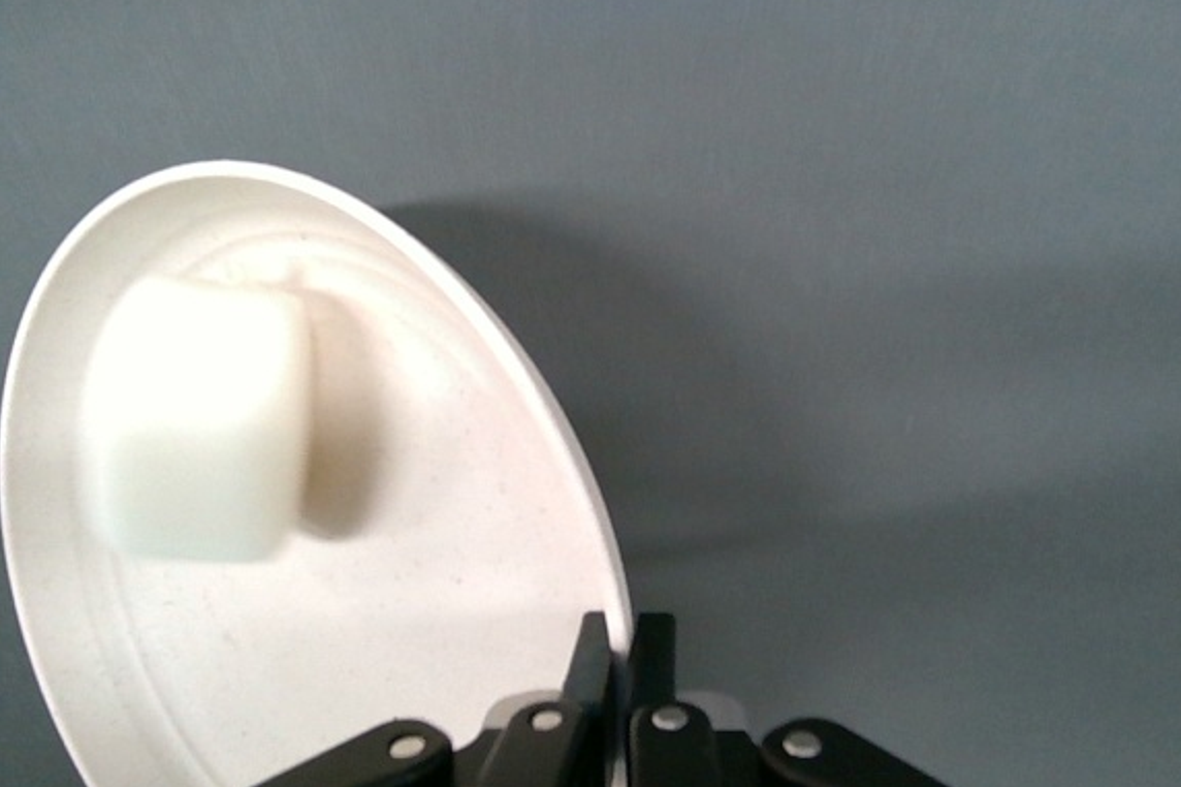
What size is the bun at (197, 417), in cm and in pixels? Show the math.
Real size ~ 6.9 cm
Edges: (187, 561), (208, 283)
Size in the image = sqrt((208 - 187)**2 + (561 - 283)**2) = 279 px
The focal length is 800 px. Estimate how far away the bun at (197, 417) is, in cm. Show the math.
Depth = focal length * real size / size in the image = 800 * 6.9 / 279 = 19.8 cm
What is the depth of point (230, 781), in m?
0.221
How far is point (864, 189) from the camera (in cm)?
22.3
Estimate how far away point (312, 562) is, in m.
0.204
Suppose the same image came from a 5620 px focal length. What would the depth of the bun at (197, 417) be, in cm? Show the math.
Depth = focal length * real size / size in the image = 5620 * 6.9 / 279 = 139.0 cm
